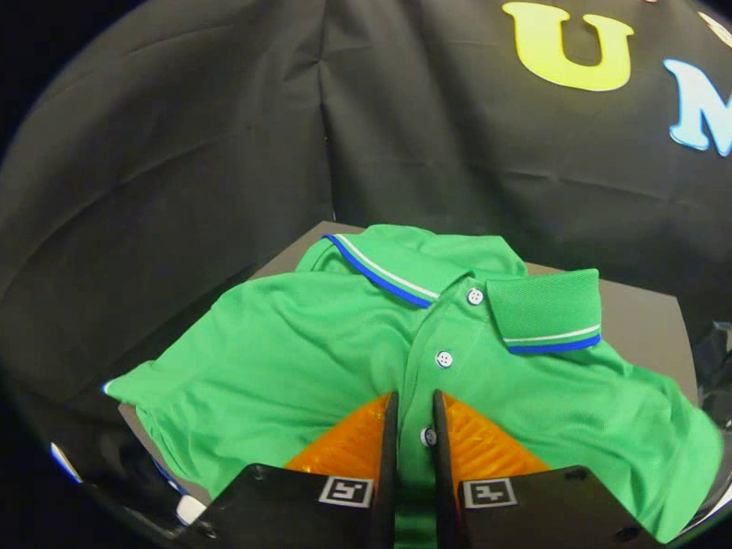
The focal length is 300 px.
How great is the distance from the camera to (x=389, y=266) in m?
0.210

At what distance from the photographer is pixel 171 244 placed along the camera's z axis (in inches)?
18.83

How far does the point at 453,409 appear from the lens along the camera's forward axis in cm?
11.6

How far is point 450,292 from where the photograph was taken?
0.187m

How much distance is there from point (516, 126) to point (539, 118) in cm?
6.0

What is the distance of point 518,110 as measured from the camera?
0.511 meters

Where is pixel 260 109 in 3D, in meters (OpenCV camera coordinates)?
(-0.240, -0.388, 0.512)

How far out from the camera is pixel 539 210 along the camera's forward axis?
61.8 cm

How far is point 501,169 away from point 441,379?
637mm

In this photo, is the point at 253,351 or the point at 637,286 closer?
the point at 253,351

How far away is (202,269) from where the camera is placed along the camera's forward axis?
0.545m

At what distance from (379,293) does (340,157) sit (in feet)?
1.941

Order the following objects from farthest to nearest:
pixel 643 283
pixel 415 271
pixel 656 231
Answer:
pixel 643 283, pixel 656 231, pixel 415 271

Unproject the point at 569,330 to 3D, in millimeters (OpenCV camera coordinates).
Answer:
(107, 34, 131)

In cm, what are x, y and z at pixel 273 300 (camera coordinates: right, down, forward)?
(-6.7, 2.1, 21.1)

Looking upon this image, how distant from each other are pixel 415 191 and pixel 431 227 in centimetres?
11.8

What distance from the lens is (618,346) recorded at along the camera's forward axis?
13.8 centimetres

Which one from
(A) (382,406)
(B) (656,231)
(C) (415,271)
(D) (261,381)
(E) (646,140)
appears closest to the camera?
(A) (382,406)

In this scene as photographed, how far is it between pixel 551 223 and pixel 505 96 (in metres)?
0.369

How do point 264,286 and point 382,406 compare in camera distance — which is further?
point 264,286

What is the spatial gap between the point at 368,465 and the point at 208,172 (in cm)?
58.9

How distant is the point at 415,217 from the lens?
0.762 metres

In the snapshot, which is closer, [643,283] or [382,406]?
[382,406]
